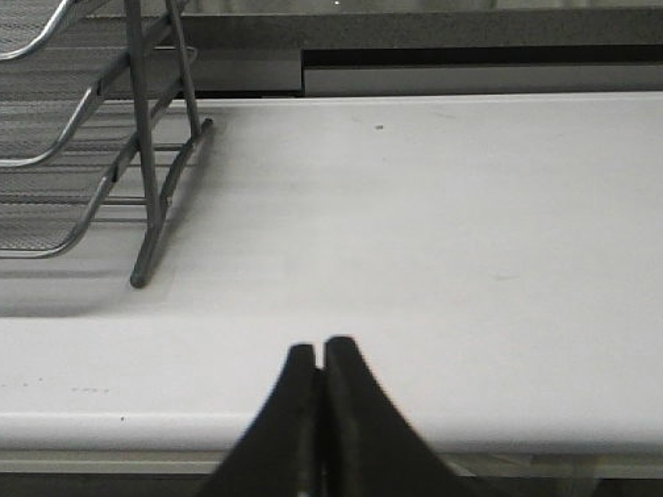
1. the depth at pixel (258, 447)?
The camera is 3.2 in from pixel (258, 447).
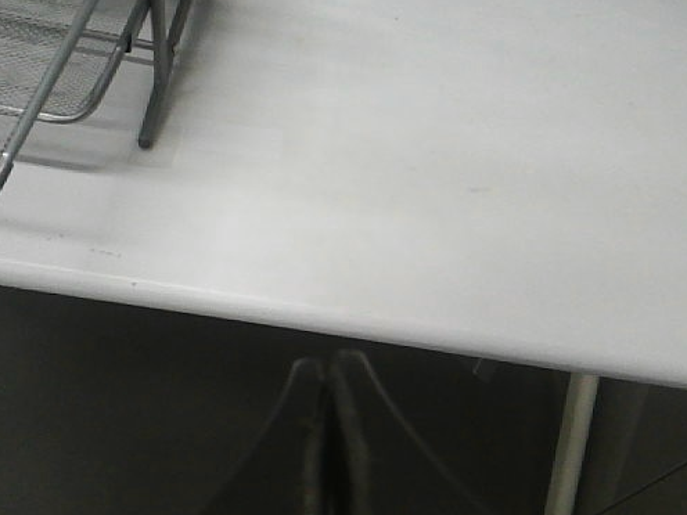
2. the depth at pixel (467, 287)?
The camera is 18.0 in from pixel (467, 287).
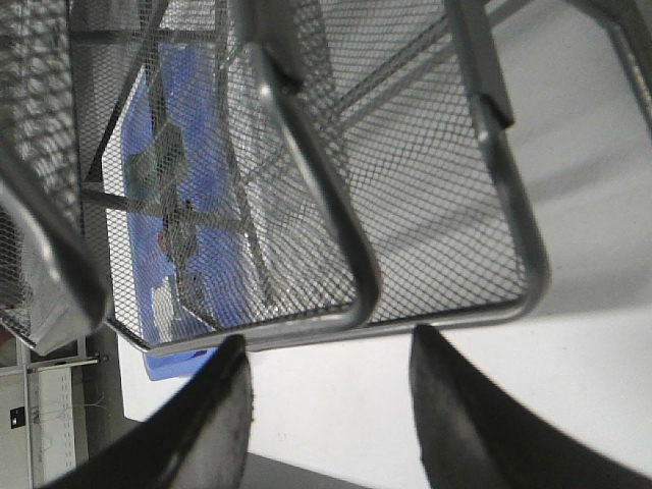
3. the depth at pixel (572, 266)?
The camera is 7.1 in from pixel (572, 266).
